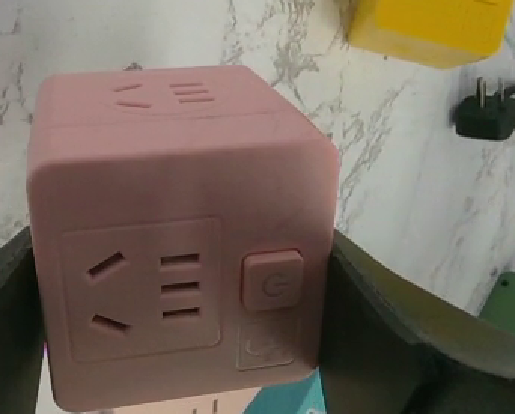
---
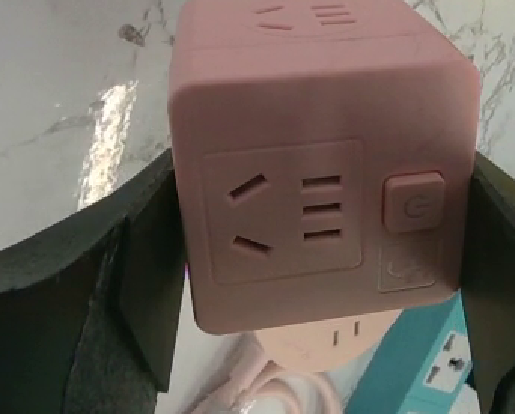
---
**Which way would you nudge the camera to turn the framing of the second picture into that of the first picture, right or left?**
right

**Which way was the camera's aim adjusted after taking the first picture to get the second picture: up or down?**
down

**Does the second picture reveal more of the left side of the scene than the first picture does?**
yes

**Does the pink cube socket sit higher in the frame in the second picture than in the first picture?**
yes

